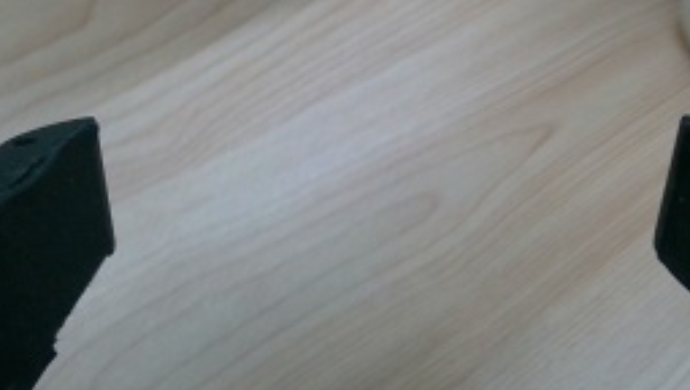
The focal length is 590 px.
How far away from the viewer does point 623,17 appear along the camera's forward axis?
0.737 feet

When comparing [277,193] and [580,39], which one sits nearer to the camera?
[277,193]

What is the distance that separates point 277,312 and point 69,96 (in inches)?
3.90

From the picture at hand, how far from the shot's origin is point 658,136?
19.5 cm

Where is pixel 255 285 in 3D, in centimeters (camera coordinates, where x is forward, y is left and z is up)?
(16.0, 2.4, -2.4)

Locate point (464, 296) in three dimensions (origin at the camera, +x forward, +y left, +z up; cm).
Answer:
(16.2, -3.2, -2.7)

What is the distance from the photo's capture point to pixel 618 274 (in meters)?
0.17

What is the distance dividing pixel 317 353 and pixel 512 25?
0.466ft

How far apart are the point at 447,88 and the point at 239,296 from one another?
0.10m

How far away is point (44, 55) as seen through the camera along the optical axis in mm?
193

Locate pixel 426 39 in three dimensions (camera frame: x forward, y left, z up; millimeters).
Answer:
(211, -30, 57)

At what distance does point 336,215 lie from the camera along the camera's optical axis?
17.2 cm

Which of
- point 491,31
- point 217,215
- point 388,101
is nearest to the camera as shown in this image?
point 217,215

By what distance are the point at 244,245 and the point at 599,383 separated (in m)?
0.10

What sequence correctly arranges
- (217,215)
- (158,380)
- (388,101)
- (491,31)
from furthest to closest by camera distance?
(491,31) → (388,101) → (217,215) → (158,380)

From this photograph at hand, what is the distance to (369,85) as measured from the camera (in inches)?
7.79

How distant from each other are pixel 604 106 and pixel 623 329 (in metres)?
0.08

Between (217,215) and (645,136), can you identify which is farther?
(645,136)

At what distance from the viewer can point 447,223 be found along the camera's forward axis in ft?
0.57

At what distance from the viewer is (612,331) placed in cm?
16.0

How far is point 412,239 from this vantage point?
0.17 metres

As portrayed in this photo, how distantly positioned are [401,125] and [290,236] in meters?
0.05

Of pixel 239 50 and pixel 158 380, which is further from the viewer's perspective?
pixel 239 50
